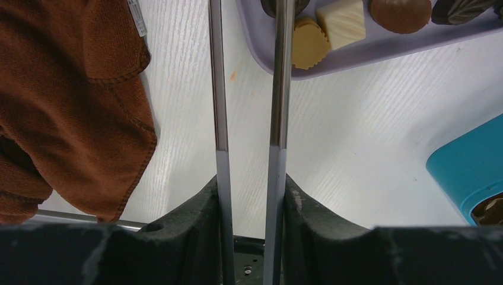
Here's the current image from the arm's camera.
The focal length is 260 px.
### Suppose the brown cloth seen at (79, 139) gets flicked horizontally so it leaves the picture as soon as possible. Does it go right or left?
left

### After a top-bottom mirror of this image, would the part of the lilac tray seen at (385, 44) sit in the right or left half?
right

